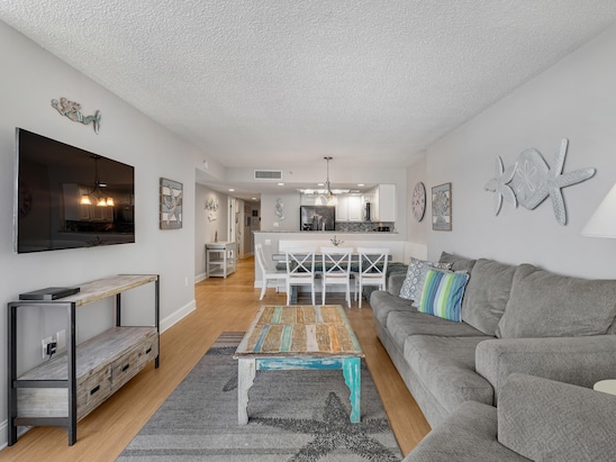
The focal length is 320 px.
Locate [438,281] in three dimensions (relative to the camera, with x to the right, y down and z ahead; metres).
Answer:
(1.18, 0.45, 2.81)

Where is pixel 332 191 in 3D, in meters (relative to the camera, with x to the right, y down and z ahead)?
(0.62, -0.98, 7.89)

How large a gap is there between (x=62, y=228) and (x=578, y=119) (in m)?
3.40

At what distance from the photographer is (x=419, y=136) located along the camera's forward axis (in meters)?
4.08

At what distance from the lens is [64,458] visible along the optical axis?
176cm

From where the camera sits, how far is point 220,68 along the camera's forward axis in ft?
7.68

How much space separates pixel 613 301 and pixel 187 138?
14.8 feet

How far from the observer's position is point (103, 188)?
8.35ft

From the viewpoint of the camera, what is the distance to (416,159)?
550 centimetres

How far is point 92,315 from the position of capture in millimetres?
2623

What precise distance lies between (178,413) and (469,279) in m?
2.47

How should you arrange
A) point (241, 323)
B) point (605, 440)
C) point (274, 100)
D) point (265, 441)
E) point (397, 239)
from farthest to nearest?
point (397, 239), point (241, 323), point (274, 100), point (265, 441), point (605, 440)

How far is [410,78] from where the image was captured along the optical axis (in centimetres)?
244

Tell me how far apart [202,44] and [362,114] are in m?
1.74

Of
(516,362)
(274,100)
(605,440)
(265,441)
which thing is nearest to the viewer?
(605,440)

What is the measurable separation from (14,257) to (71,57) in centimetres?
140

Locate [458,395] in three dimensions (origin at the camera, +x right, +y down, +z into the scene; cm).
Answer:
(73, 80, 151)

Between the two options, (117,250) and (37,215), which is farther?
(117,250)

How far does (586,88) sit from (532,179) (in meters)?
0.67

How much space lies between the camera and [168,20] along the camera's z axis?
5.96ft

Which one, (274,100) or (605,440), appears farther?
(274,100)

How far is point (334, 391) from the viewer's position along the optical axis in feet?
7.73

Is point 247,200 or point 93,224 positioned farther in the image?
point 247,200
